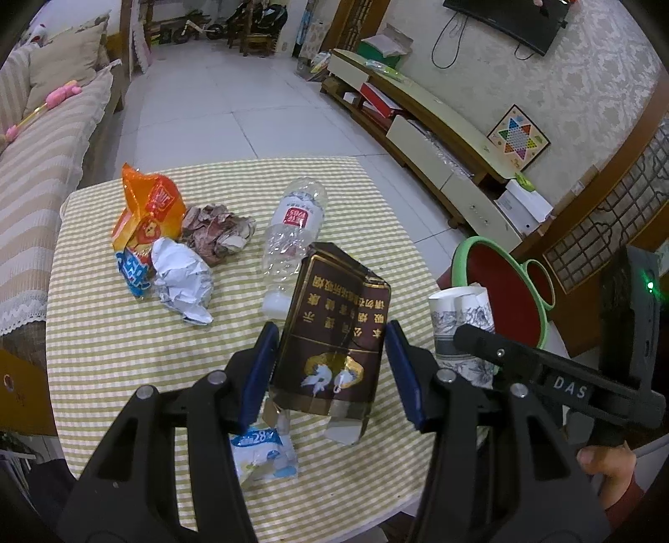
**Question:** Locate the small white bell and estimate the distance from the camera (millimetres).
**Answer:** I can't spot any small white bell.

**Question:** Estimate how far the spot at (403, 452) lies from the spot at (195, 79) in the physical scene. (in millimetres)
**Answer:** I get 2459mm.

**Question:** Roughly how far is the small blue wrapper @ (131, 274) from the spot at (243, 384) in the actual scene? (in millimetres)
**Answer:** ~226mm

**Question:** How far does the camera sit from the dark brown carton? (in millimetres)
**Answer:** 102mm.

**Question:** How much distance separates the camera from the spot at (393, 194)? (in millimetres)
**Answer:** The depth is 1251mm.

**Question:** Let me know the depth of the checked tablecloth @ (125, 355). (in millimetres)
**Answer:** It's 185mm away.

**Question:** Locate the orange snack bag with one point.
**Answer:** (146, 208)

